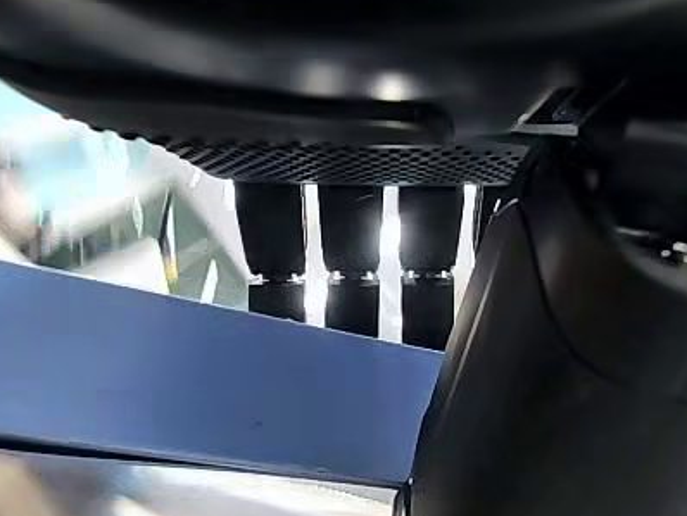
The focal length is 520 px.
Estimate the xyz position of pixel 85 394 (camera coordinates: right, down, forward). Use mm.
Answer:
(-47, 25, 101)

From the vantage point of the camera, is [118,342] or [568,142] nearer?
[568,142]

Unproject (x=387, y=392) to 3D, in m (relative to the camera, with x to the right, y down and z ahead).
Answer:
(0.009, 0.028, 0.110)

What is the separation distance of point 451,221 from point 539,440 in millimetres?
83

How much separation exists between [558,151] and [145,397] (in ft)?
0.274

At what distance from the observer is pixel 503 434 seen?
0.067 meters

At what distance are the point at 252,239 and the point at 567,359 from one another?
0.308ft

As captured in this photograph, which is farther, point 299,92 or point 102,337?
point 102,337

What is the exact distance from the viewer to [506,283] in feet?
0.204

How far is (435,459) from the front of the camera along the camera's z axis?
7.9cm

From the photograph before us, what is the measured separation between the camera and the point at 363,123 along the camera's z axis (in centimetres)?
6.4

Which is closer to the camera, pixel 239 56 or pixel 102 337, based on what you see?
pixel 239 56

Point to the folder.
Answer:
(80, 373)

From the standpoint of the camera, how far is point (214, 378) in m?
0.105

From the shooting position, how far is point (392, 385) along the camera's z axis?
0.111 metres

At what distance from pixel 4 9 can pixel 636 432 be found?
82mm

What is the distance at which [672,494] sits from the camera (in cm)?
6.0

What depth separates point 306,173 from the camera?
0.100 metres
